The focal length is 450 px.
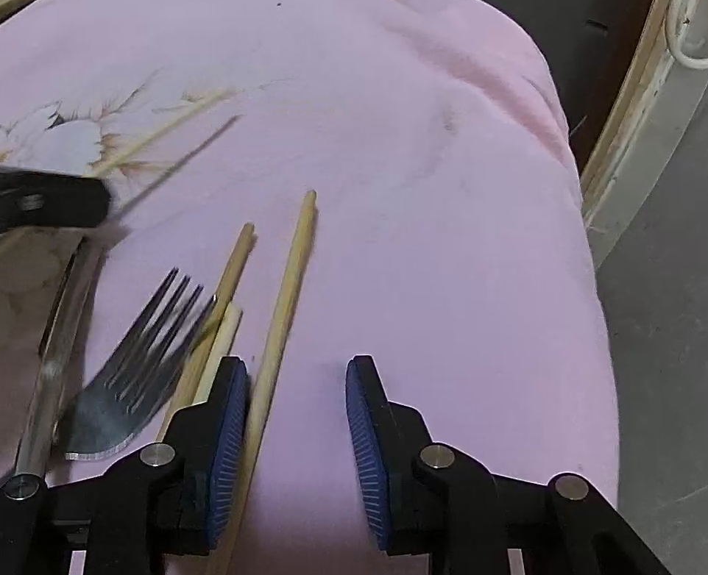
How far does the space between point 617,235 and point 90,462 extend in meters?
1.067

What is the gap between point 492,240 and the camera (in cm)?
17.0

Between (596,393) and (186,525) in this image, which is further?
(596,393)

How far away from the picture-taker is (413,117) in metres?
0.217

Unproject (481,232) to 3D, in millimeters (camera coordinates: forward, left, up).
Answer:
(172, -50, 21)

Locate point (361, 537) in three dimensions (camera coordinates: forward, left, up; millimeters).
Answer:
(105, -4, -65)

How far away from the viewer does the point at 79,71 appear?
0.730 ft

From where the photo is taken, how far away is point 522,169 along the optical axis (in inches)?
7.88

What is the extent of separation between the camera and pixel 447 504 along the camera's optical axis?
0.070 metres

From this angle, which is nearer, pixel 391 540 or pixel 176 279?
pixel 391 540

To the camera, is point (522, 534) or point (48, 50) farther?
point (48, 50)

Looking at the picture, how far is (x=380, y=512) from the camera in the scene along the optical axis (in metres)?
0.076

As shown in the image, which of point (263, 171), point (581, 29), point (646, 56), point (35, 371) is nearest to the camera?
point (35, 371)

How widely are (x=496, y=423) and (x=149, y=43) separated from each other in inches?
11.54

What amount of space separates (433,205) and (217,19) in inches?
8.78

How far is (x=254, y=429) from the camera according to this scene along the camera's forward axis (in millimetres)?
119

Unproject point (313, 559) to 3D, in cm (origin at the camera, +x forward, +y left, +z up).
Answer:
(10.0, 0.8, -6.9)

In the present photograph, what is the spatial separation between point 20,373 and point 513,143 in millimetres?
235

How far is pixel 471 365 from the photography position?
13.7cm

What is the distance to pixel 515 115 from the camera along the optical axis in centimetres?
22.7

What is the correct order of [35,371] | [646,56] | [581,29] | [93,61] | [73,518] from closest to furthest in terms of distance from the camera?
[73,518], [35,371], [93,61], [646,56], [581,29]

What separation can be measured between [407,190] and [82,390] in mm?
142

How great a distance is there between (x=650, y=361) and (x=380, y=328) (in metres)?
0.840
